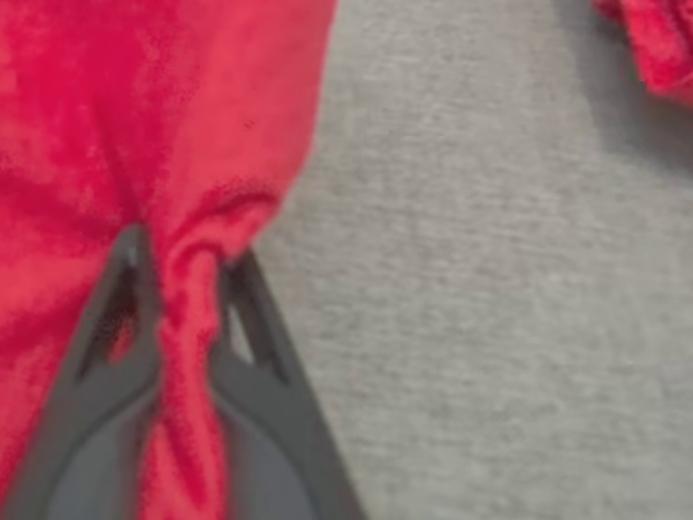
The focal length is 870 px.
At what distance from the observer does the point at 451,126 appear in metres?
0.18

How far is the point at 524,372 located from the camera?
5.66 inches

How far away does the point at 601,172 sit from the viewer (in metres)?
0.18

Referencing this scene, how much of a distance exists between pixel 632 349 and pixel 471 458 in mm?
37

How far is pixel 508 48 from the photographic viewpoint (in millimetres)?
198

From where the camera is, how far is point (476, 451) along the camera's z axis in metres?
0.13

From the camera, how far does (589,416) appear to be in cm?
14.2

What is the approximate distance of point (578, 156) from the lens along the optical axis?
7.04 inches

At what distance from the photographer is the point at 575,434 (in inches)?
5.49

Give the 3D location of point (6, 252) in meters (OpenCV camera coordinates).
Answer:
(-0.048, -0.001, 0.117)

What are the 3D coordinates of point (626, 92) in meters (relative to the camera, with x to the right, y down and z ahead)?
(0.059, -0.036, 0.196)

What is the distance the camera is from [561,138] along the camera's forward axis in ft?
0.59

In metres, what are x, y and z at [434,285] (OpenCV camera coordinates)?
(0.014, 0.004, 0.150)
